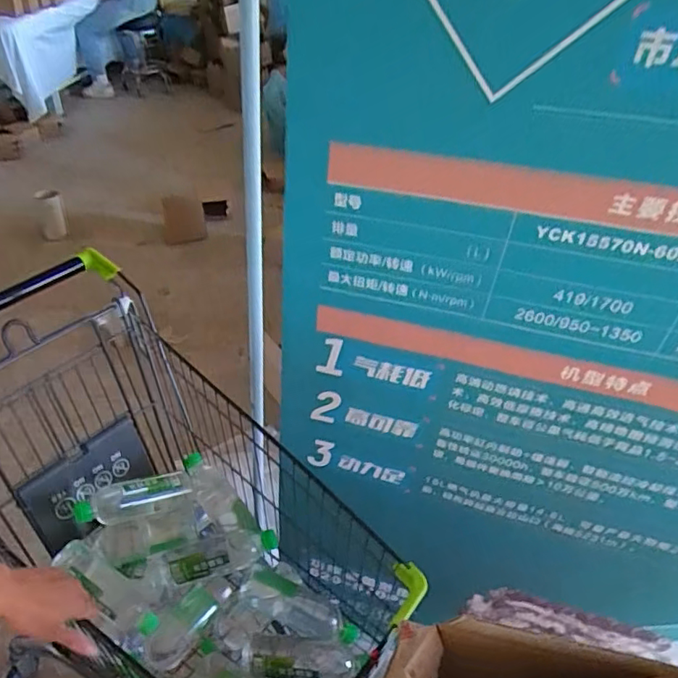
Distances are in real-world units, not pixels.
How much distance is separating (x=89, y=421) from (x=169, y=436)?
15.4 centimetres

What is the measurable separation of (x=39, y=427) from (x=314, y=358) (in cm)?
43.9

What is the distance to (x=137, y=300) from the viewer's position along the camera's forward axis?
3.074ft

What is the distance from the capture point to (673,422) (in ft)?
2.085

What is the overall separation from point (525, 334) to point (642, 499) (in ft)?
0.895

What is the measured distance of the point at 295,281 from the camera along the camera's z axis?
683mm

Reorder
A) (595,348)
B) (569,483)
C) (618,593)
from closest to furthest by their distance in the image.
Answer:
(595,348), (569,483), (618,593)

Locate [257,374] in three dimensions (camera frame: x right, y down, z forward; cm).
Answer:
(-11.8, 5.3, 78.5)

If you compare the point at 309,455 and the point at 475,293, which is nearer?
the point at 475,293

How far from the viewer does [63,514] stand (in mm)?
828

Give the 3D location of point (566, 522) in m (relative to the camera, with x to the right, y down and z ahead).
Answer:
(0.305, 0.253, 0.773)

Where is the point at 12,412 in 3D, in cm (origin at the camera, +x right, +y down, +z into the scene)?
(-47.3, 10.6, 75.6)

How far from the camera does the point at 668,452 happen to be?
65.8 centimetres

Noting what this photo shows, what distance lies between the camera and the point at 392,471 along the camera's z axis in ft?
2.729

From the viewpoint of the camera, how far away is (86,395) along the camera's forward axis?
0.859 meters

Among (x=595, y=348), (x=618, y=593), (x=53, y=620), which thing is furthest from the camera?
(x=618, y=593)

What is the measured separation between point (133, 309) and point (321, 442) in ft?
1.302

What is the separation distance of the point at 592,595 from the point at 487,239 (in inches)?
23.06

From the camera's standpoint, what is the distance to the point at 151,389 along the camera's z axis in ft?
3.175

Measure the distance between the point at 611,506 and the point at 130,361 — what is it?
2.469 feet

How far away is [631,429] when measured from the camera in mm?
655

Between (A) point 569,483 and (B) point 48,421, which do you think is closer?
(A) point 569,483
